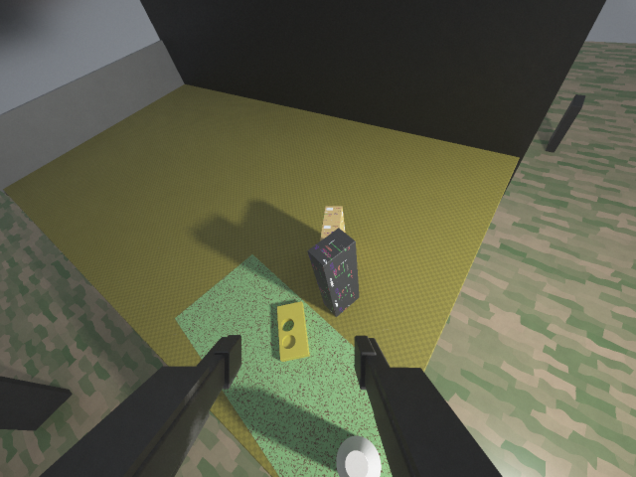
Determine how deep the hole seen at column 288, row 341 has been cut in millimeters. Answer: 10
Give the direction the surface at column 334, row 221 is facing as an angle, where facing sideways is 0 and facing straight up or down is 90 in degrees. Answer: 89
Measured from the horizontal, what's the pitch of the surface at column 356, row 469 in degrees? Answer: 0
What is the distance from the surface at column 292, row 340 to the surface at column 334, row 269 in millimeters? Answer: 245
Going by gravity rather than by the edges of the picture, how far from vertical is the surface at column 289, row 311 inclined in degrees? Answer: 90
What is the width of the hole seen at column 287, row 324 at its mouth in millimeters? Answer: 33
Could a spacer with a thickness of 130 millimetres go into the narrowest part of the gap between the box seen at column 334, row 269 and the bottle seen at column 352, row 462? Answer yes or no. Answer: yes
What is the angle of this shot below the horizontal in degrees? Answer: 51
